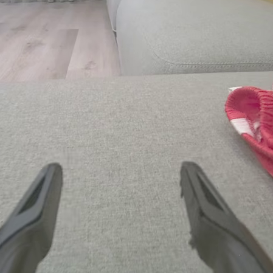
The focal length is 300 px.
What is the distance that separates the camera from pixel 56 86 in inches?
14.95

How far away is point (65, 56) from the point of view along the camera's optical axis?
1.679 meters

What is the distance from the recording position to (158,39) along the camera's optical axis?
2.305ft

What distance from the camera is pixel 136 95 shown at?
34.3cm

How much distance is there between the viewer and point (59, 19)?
254.2cm

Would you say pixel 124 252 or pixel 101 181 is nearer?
pixel 124 252

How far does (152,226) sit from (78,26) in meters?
2.352

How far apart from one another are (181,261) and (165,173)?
2.83 inches

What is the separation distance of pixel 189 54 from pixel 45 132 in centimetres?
42.3

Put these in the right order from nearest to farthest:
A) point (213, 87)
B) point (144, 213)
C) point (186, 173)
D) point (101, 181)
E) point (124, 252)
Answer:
point (186, 173) → point (124, 252) → point (144, 213) → point (101, 181) → point (213, 87)

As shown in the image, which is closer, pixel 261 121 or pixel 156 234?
pixel 156 234

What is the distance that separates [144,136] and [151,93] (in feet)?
0.336

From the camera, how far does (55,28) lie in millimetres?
2268

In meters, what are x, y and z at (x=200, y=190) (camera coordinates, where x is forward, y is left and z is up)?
(0.091, -0.019, -0.016)

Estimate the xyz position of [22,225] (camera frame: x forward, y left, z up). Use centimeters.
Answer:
(7.4, 2.9, -2.3)

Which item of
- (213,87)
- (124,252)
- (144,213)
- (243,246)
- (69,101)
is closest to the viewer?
(243,246)

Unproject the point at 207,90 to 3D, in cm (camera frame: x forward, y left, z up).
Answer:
(35.8, -8.3, 5.4)

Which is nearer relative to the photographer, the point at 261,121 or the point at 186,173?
the point at 186,173

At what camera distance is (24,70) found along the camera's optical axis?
1.482m

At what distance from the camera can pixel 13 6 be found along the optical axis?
3.071m

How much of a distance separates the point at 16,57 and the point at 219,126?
63.92 inches

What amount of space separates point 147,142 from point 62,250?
11.8 cm

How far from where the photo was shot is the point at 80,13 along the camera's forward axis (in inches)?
107.43
